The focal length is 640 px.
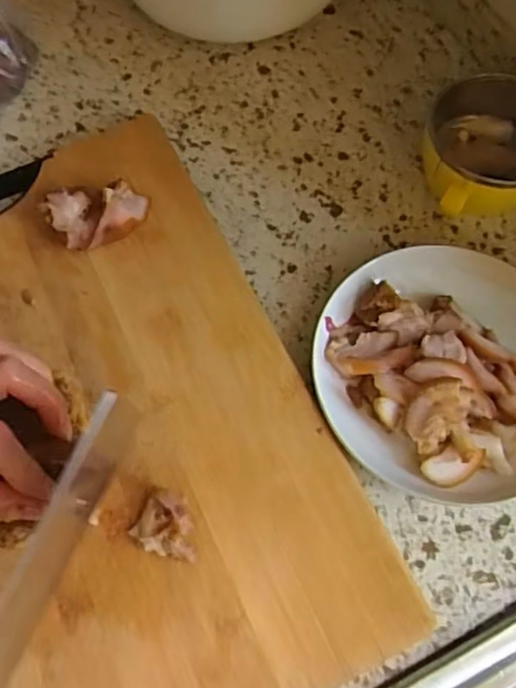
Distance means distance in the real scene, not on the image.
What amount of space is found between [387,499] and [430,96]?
32.3 cm

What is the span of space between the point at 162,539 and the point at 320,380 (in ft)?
0.442

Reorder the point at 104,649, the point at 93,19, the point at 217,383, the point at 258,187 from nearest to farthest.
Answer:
1. the point at 104,649
2. the point at 217,383
3. the point at 258,187
4. the point at 93,19

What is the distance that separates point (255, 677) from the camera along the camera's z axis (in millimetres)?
352

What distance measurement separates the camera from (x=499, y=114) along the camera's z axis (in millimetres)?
488

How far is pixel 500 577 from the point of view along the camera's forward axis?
393 mm

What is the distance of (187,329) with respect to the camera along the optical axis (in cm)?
41.8

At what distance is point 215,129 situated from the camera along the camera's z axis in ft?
1.666

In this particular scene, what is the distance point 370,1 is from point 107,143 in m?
0.276

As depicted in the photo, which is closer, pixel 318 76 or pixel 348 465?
pixel 348 465

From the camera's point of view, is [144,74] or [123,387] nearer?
[123,387]

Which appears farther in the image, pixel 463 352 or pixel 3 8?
pixel 3 8

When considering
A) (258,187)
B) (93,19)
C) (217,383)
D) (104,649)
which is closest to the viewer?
(104,649)

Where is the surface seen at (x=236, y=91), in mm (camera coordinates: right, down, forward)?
(-18, -212, 520)

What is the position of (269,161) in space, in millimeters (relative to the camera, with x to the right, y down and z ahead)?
(9, -145, 496)

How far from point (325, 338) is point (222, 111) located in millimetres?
222

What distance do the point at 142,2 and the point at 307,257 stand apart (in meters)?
0.261

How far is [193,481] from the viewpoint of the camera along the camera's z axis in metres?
0.383

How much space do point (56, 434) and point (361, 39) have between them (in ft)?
1.371

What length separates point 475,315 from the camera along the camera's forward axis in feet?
1.425

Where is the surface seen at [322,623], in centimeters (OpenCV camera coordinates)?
(3.4, 15.0, 36.1)

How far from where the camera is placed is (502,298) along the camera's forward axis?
0.429 metres

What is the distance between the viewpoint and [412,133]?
50.4cm
